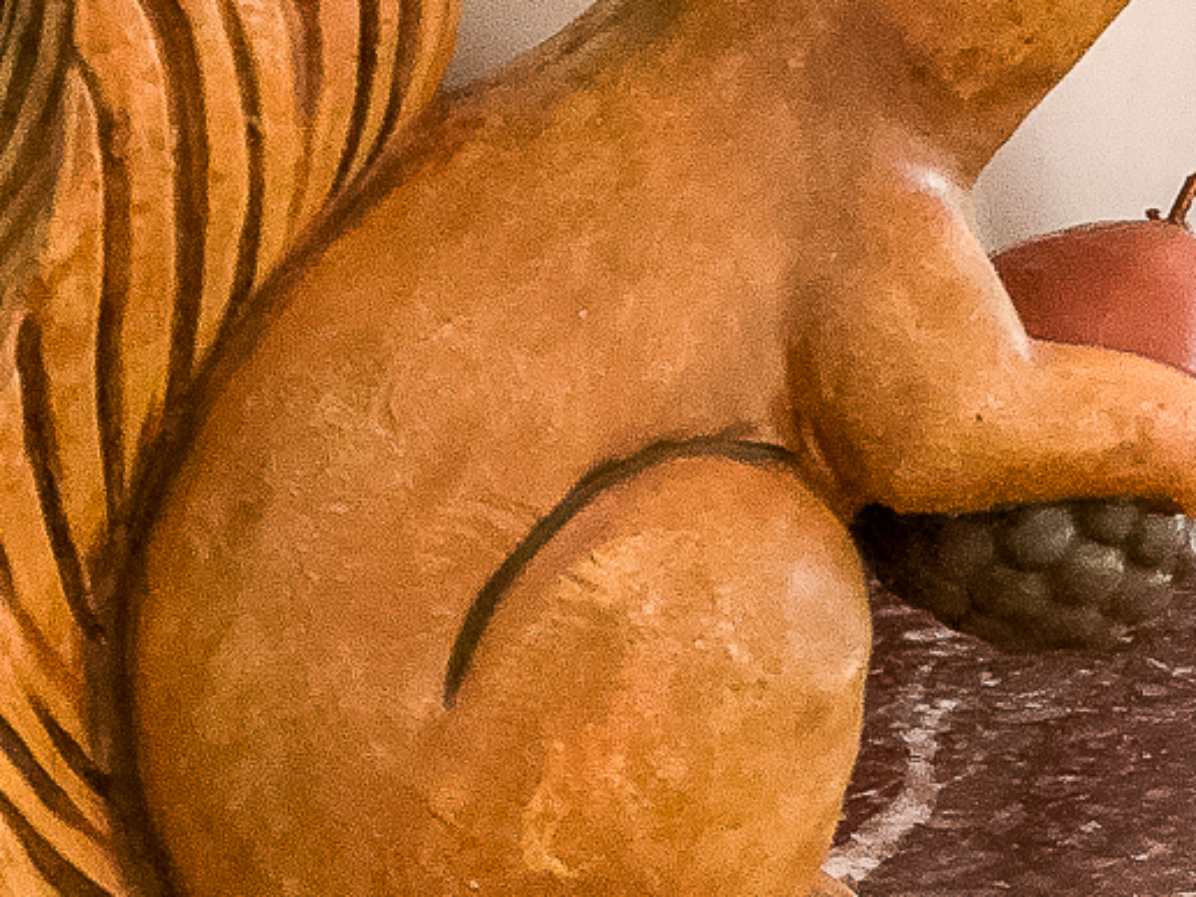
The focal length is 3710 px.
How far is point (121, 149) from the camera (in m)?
0.41
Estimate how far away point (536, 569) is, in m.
0.41
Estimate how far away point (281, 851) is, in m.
0.41
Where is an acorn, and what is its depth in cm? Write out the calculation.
Pixel: (1078, 536)
Edge pixels: (1000, 647), (1194, 174)
Size in pixels = sqrt((1194 - 1000)^2 + (647 - 174)^2) = 511 px
Real size: about 5.9 cm
Depth = focal length * real size / size in pixels = 3710 * 5.9 / 511 = 42.8 cm
